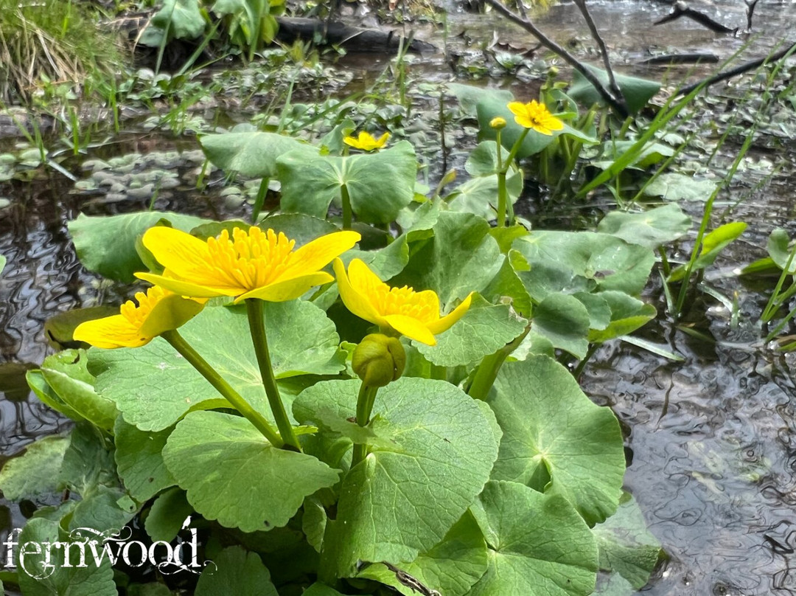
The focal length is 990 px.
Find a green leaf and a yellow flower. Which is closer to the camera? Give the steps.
Green leaf: pixel (227, 350), depth ≈ 23.7 cm
Yellow flower: pixel (242, 263), depth ≈ 17.0 cm
Depths: 17.0 < 23.7
Closer to the camera: yellow flower
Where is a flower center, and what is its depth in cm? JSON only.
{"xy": [250, 256], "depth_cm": 17.6}
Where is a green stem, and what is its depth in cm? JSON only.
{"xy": [268, 371], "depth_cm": 19.3}
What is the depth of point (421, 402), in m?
0.212
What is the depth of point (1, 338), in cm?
33.5
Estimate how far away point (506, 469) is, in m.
0.244
